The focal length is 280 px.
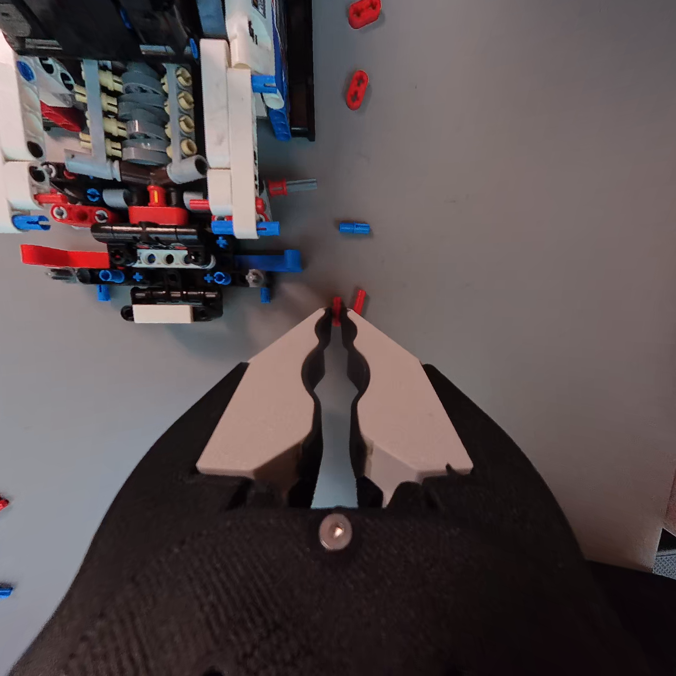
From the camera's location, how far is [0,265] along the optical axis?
0.469ft

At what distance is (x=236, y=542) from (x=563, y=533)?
0.060 m

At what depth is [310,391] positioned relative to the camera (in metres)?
0.100

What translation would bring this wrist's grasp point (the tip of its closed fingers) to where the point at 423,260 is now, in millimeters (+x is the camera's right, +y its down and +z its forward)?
(46, -28, 1)

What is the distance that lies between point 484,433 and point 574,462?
6.17 inches

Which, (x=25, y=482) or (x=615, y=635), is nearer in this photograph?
(x=615, y=635)

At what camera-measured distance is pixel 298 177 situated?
0.145 m

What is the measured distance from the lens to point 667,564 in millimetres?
188

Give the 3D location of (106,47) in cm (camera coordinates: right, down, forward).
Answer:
(-7.3, -9.2, 8.9)

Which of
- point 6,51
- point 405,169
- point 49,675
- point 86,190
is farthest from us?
point 405,169

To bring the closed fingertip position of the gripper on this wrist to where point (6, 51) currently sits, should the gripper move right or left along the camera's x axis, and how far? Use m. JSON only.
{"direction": "left", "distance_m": 0.106}

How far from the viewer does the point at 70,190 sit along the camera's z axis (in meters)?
0.118

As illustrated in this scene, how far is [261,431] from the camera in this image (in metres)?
0.073

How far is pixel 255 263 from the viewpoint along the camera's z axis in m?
0.141

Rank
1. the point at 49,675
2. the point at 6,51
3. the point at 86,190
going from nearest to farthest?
the point at 49,675 → the point at 6,51 → the point at 86,190

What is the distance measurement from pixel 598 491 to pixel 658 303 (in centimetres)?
11.9

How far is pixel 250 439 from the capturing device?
71 millimetres

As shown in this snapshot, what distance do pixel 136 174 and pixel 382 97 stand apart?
0.120m

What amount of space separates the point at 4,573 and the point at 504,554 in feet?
0.886

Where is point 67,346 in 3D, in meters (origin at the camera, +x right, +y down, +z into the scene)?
(-0.143, 0.004, 0.150)

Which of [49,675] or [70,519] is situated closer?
[49,675]

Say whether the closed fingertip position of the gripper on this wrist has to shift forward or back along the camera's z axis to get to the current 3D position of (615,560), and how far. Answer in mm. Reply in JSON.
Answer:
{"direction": "forward", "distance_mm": 32}

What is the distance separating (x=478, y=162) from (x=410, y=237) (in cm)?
5.1

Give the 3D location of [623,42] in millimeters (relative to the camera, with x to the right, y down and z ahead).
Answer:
(144, -149, 143)

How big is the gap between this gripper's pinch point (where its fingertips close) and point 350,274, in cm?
2.1

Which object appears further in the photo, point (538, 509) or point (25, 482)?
point (25, 482)

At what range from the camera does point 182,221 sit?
12.2cm
